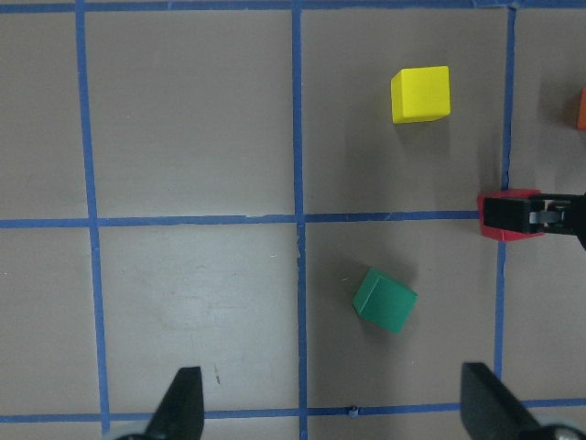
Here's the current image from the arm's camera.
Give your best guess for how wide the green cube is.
Around 5.9 centimetres
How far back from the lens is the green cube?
Around 45.8 centimetres
